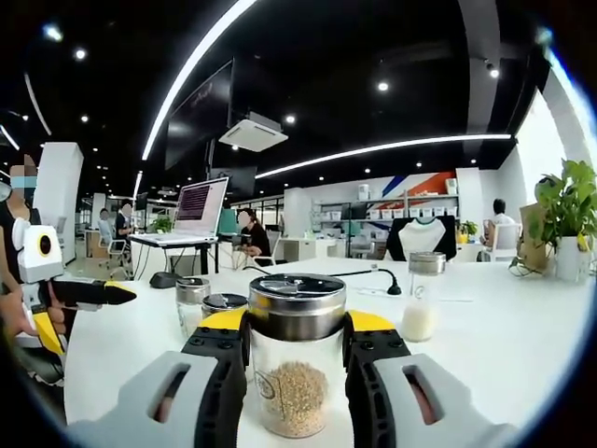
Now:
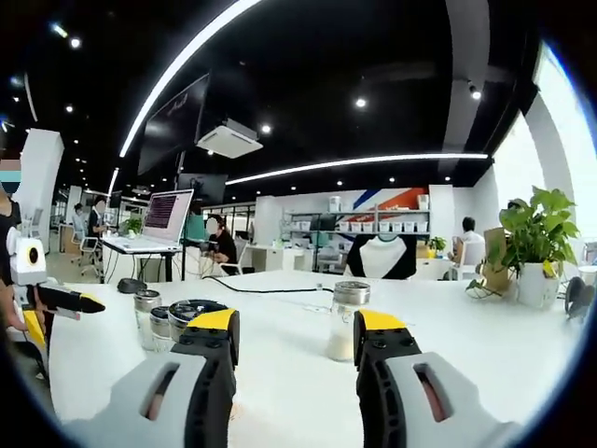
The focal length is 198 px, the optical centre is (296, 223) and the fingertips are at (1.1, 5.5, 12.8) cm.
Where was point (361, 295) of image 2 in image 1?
[439, 263]
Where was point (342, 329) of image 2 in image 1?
[418, 306]
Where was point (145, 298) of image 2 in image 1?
[190, 286]
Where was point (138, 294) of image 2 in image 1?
[181, 283]
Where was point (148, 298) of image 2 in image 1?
[195, 286]
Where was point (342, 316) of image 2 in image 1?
[415, 291]
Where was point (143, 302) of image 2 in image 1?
[188, 292]
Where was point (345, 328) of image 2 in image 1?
[420, 304]
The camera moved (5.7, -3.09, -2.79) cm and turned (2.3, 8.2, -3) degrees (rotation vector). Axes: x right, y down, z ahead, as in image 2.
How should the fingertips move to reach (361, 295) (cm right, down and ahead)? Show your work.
Match in image 1: (439, 263)
Lens distortion: too large to triangulate
Depth ~ 24.4 cm
Right of the camera ~ 8.8 cm
Down from the camera ~ 9.8 cm
From the fingertips = (right, down, depth) - fingertips = (8.8, 9.8, 24.4) - (1.1, 5.5, 12.8) = (7.7, 4.3, 11.6) cm
Would closing now pinch that exact spot? no
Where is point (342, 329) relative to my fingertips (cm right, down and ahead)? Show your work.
Match in image 1: (418, 306)
Lens distortion: too large to triangulate
Depth ~ 24.4 cm
Right of the camera ~ 6.5 cm
Down from the camera ~ 15.0 cm
From the fingertips = (right, down, depth) - fingertips = (6.5, 15.0, 24.4) - (1.1, 5.5, 12.8) = (5.4, 9.5, 11.6) cm
Would closing now pinch that exact spot? no
